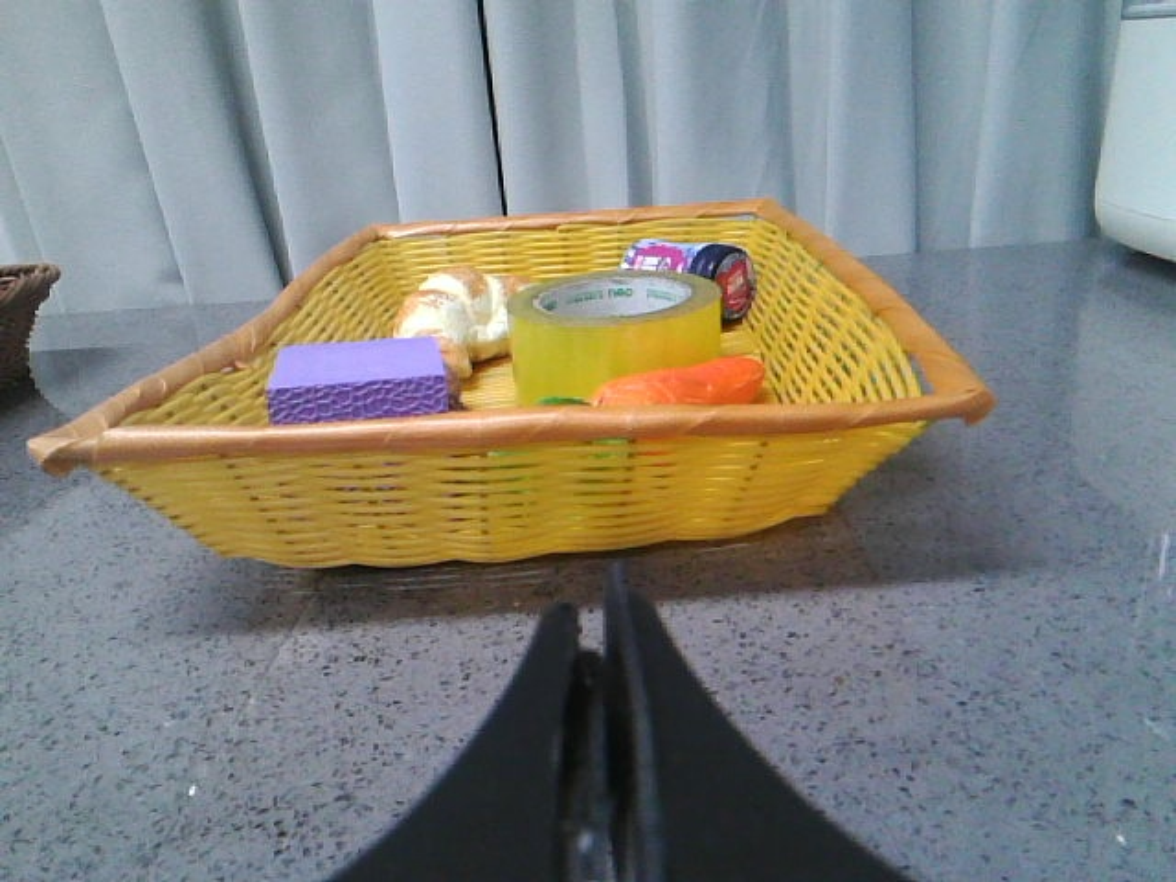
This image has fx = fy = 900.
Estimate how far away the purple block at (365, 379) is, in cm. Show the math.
True size ≈ 6.1 cm
Edges: (266, 386), (449, 374)
Apparent size = √((449 - 266)² + (386 - 374)²) = 183 px
Depth = focal length × true size / apparent size = 900 × 6.1 / 183 = 30.0 cm
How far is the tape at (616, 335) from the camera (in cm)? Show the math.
True size ≈ 10.6 cm
Edges: (509, 344), (721, 327)
Apparent size = √((721 - 509)² + (344 - 327)²) = 213 px
Depth = focal length × true size / apparent size = 900 × 10.6 / 213 = 44.8 cm
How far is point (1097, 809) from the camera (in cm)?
21.2
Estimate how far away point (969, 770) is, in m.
0.226
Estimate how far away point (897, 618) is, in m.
0.286
